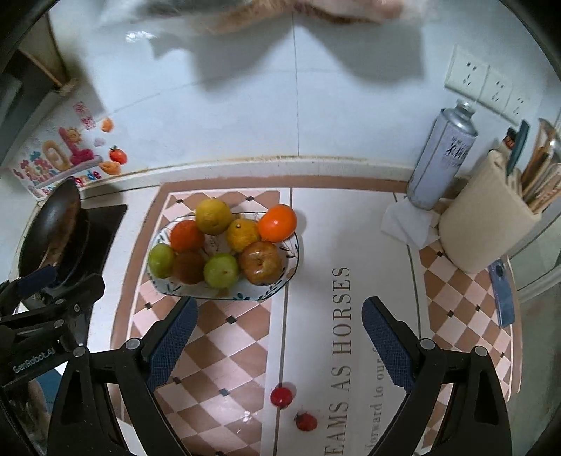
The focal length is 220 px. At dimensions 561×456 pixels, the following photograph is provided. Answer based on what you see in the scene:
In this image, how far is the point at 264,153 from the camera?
42.6 centimetres

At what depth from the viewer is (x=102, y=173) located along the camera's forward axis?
1.482ft

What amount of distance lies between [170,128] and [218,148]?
0.378 feet

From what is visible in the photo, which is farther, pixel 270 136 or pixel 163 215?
pixel 163 215

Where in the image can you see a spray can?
[440, 154]

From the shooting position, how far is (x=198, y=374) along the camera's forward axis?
0.274 meters

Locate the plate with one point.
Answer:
(281, 286)

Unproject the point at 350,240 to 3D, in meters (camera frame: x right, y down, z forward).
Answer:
(0.127, 0.003, 0.373)

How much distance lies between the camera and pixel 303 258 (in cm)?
36.3

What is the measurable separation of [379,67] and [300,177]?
0.285m

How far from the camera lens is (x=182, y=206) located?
442mm

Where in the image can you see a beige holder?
(487, 214)

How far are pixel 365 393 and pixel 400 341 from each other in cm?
26.7

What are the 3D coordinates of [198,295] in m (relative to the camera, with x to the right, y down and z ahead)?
(-0.130, 0.091, 0.323)

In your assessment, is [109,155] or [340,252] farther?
[109,155]

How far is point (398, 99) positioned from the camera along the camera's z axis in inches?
10.89

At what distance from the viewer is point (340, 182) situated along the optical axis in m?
0.442

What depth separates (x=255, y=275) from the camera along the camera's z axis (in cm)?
29.1

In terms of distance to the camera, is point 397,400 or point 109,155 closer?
point 397,400

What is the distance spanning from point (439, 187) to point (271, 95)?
1.169ft
